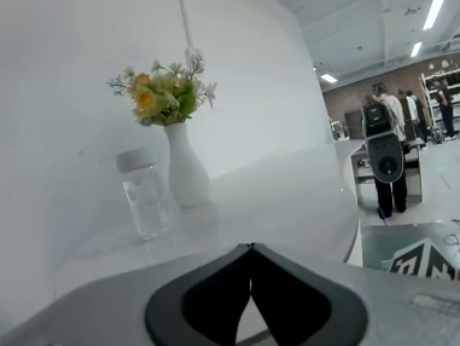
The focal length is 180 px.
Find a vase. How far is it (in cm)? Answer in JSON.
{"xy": [185, 177], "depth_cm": 42.1}
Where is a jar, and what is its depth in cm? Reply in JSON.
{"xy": [141, 197], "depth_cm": 26.3}
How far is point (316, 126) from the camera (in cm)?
200.2
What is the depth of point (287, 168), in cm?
62.8
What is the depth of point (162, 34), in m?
0.703
